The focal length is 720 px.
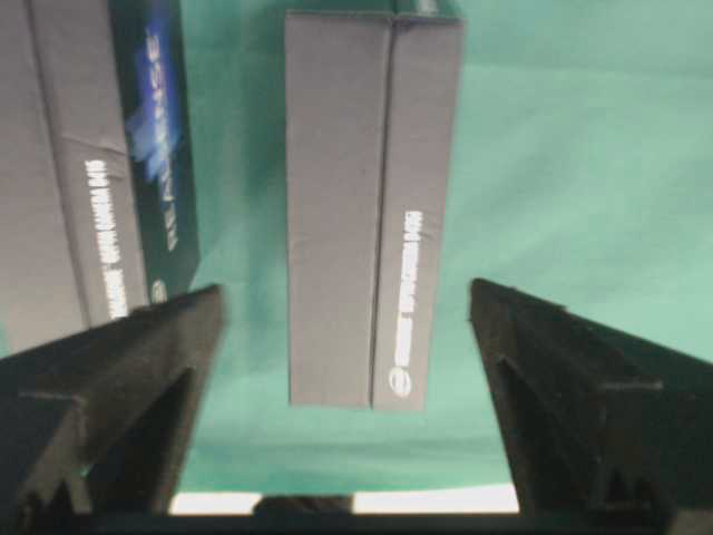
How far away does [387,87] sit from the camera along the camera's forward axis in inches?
8.54

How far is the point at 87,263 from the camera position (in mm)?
249

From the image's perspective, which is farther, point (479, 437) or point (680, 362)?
point (479, 437)

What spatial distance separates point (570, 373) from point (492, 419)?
29.6cm

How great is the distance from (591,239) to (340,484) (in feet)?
0.643

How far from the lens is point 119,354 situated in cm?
10.8

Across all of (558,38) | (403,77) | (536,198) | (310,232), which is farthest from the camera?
(536,198)

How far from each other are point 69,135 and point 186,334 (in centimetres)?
12.1

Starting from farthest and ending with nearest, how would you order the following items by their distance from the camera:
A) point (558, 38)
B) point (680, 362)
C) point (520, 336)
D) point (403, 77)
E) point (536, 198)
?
point (536, 198)
point (558, 38)
point (403, 77)
point (520, 336)
point (680, 362)

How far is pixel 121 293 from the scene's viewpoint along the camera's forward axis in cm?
25.6

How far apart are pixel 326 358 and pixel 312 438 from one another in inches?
5.73

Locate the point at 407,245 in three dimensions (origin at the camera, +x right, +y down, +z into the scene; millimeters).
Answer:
(19, -10, 243)

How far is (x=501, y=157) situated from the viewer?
0.320 metres

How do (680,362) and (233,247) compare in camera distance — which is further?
(233,247)

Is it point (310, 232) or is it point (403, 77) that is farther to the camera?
point (310, 232)

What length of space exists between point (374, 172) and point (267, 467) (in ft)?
0.774

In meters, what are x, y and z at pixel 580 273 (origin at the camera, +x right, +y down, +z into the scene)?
(0.110, -0.001, 0.347)

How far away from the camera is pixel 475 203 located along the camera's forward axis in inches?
13.05

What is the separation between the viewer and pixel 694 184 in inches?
12.74

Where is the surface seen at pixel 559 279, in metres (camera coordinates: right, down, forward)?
(0.100, 0.001, 0.349)

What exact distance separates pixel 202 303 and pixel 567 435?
0.239 ft

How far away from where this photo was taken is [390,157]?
0.748ft

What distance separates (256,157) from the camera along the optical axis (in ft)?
1.060
